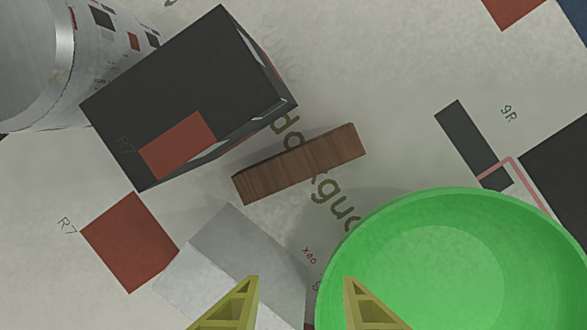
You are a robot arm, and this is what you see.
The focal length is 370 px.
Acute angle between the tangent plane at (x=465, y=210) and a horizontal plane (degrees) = 36
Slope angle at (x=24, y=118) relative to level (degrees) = 45
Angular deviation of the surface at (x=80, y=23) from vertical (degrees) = 0
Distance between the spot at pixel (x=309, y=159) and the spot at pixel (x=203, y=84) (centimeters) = 10
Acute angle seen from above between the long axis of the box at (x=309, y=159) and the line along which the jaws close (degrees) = 24
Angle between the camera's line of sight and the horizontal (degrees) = 81
